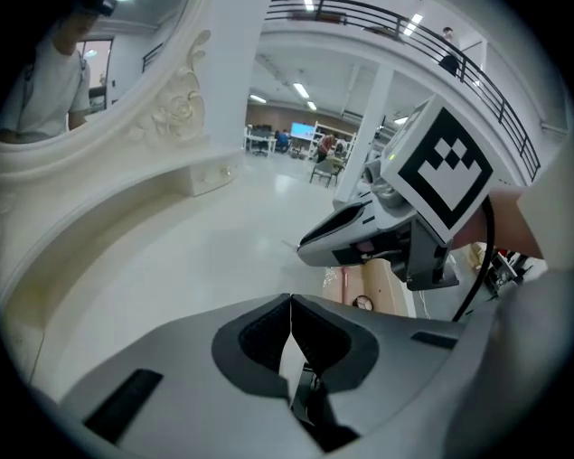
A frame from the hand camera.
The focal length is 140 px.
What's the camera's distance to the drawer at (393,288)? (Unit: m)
It's roughly 0.241 metres from the lens.

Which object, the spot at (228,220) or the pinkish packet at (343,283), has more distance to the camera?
the pinkish packet at (343,283)

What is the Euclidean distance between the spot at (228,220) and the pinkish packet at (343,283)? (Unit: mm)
Somewhere around 318 millimetres.

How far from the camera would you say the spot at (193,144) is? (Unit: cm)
That's 30.1 centimetres.

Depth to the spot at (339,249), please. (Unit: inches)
I'd estimate 4.6 inches.

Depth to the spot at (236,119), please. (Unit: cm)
Maybe 46.8 centimetres.

